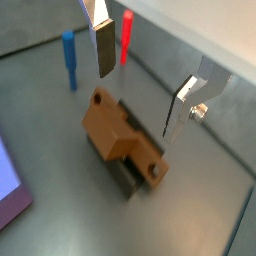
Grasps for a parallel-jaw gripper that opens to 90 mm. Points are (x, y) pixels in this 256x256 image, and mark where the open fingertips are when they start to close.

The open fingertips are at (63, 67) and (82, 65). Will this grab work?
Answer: No

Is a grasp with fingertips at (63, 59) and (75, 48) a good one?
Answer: Yes

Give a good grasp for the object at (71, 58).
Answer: [[58, 54], [81, 53]]

